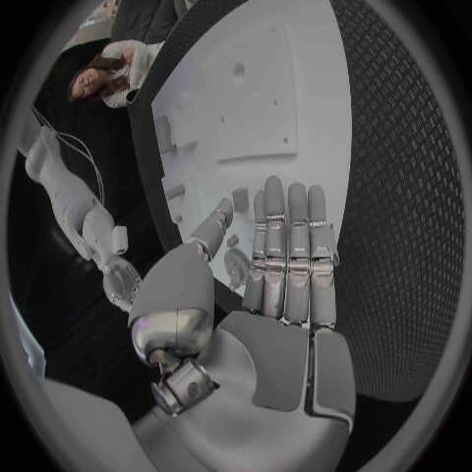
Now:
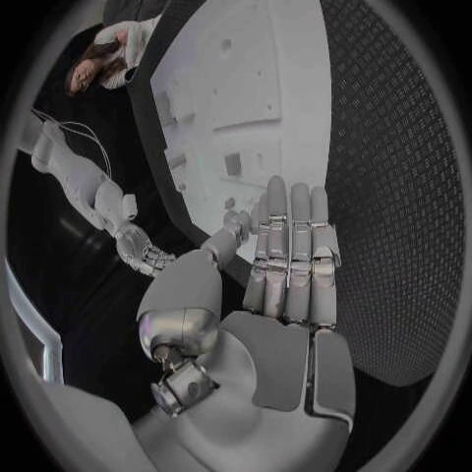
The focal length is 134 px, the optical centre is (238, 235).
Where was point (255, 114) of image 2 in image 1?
[268, 147]
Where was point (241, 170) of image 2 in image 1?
[248, 207]
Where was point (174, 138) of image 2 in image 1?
[173, 166]
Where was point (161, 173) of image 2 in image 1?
[157, 202]
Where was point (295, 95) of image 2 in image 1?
[313, 129]
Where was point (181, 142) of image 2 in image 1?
[180, 171]
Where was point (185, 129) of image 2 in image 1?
[186, 158]
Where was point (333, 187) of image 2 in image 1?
[348, 225]
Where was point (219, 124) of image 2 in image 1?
[226, 155]
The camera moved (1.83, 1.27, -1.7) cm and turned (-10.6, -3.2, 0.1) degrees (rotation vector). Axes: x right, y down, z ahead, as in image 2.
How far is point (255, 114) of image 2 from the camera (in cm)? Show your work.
In image 1: (268, 147)
Lens distortion: too large to triangulate
Estimated depth ≈ 12.2 cm
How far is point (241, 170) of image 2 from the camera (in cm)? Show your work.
In image 1: (248, 207)
Lens distortion: too large to triangulate
Estimated depth ≈ 18.1 cm
